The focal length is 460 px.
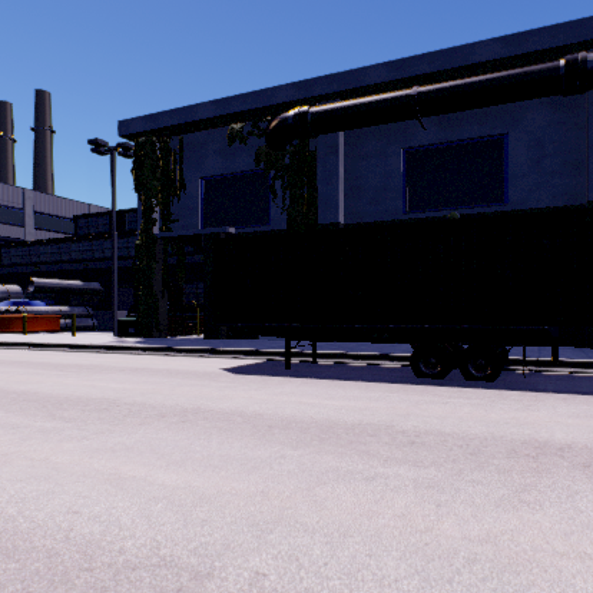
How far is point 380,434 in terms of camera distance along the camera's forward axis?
218 inches

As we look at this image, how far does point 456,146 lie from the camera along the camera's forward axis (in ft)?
56.5

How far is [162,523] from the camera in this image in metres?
3.38

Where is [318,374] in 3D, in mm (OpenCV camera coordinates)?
(592, 1919, 11143)

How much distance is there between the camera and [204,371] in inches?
476

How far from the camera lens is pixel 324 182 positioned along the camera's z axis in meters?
19.2

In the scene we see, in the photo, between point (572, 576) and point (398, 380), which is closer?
point (572, 576)

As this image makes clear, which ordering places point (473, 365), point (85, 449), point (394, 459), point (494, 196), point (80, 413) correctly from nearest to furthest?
point (394, 459) → point (85, 449) → point (80, 413) → point (473, 365) → point (494, 196)

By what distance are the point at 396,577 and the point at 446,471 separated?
186 centimetres

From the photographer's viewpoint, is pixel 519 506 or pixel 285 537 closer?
pixel 285 537

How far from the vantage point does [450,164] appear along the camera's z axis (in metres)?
17.3

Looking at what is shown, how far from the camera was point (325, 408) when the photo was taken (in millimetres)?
7147

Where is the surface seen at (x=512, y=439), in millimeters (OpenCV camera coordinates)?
(2589, 1704, 5158)

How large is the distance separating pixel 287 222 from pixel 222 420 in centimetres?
1468

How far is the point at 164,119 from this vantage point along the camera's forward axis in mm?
22561

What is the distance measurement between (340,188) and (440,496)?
16529 millimetres

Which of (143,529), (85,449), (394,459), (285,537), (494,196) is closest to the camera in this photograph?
(285,537)

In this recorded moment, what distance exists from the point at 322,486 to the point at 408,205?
616 inches

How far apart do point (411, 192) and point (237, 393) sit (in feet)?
40.6

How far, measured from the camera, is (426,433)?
554cm

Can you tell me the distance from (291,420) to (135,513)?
3.10 m

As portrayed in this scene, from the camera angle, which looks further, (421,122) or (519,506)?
(421,122)

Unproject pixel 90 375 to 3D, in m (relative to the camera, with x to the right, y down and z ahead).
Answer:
(-4.91, 1.95, 11.66)
